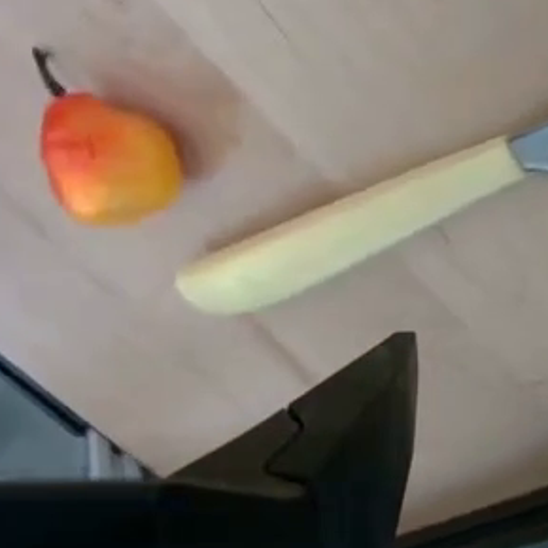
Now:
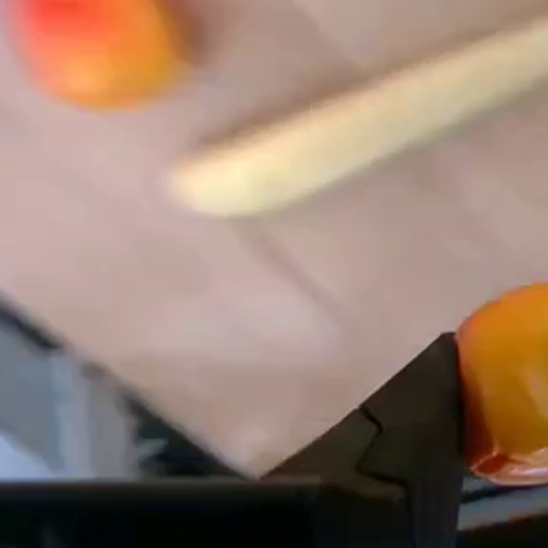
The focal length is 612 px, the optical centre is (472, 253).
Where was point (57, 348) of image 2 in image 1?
[84, 430]
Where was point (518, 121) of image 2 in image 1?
[481, 227]
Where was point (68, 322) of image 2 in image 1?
[95, 408]
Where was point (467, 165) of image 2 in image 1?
[439, 265]
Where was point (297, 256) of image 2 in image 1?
[295, 347]
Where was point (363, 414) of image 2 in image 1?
on the gripper
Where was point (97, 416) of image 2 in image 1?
hidden
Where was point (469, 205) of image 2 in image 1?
[445, 301]
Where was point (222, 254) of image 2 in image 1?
[228, 346]
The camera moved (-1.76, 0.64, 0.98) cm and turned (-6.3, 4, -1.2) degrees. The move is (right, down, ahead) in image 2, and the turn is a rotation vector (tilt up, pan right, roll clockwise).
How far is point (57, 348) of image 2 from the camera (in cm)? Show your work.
Same point in image 1: (84, 430)
Lens distortion: too large to triangulate
Depth by eye ≈ 23.8 cm
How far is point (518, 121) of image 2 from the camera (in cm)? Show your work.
Same point in image 1: (481, 227)
Lens distortion: small
With the camera's turn undone = (481, 227) rotated by (6.3, -4, 1.2) degrees = (439, 159)
Disparity in x = 439 - 518 = -79 px
Pixels from centre = 439 - 472 = -33 px
Depth = (focal length * move right - pixels from centre * move ahead) / disparity = (612 * (-1.76) - (-33) * 0.98) / (-79) = (-1077.12 - (-32.34)) / (-79) = -1044.78 / (-79) = 13.2 cm
